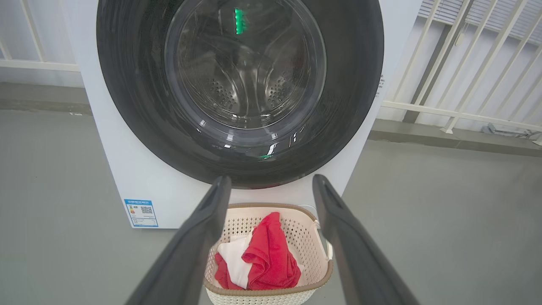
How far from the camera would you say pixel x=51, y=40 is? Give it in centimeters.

93.0 cm.

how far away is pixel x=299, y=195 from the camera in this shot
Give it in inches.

23.8 in.

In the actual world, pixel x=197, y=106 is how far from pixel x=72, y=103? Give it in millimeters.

1071 mm.

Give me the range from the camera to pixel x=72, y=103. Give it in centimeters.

103.2 cm.

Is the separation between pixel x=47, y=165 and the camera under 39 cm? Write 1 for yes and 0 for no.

0

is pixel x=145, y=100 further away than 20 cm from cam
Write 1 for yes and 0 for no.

1

